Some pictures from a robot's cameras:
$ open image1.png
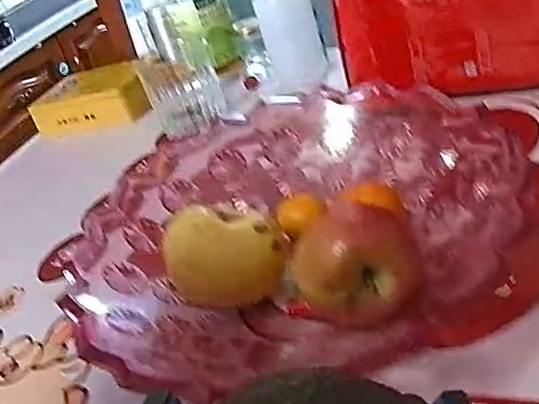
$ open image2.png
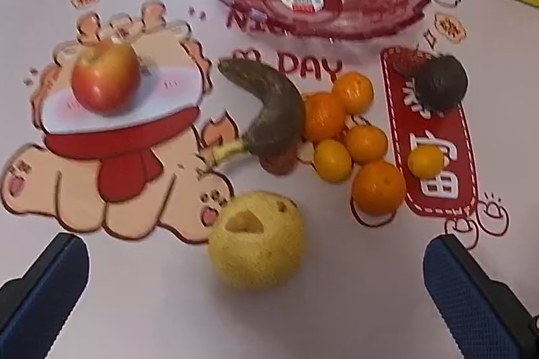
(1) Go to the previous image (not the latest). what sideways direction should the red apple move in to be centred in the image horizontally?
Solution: Left.
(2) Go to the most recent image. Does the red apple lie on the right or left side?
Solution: Left.
